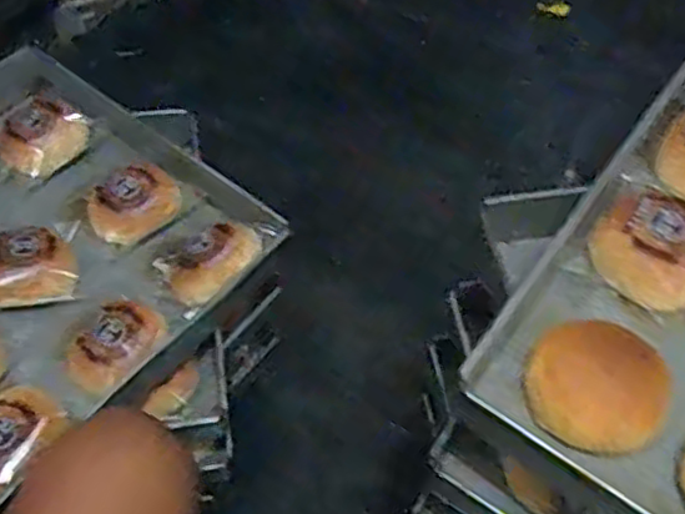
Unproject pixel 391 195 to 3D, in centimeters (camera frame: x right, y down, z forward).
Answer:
(7.9, -10.0, 130.7)

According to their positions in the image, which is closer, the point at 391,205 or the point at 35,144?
the point at 35,144

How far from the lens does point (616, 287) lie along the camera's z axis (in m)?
0.641

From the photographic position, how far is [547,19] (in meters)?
1.578

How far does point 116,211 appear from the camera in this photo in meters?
0.844

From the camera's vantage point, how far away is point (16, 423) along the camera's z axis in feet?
2.287

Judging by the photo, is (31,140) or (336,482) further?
(336,482)

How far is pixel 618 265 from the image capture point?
25.21 inches

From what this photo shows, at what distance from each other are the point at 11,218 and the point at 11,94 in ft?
0.519

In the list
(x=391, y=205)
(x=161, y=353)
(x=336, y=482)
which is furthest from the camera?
(x=391, y=205)

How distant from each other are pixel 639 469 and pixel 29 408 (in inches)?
20.13

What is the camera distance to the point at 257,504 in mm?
1033

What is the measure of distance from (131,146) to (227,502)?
0.463m

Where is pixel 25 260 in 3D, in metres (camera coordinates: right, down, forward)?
(-0.313, 0.003, 0.782)

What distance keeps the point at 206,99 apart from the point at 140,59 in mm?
145

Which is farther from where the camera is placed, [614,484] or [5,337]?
[5,337]

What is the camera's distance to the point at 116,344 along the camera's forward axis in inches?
29.25

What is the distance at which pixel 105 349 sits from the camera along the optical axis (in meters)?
0.744

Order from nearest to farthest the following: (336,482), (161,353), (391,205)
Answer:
(161,353)
(336,482)
(391,205)

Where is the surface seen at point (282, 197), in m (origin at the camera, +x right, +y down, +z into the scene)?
(-0.097, -0.095, 1.289)

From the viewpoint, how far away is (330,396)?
3.599 feet

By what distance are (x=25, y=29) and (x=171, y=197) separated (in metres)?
0.728

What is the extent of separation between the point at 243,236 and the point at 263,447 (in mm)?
374
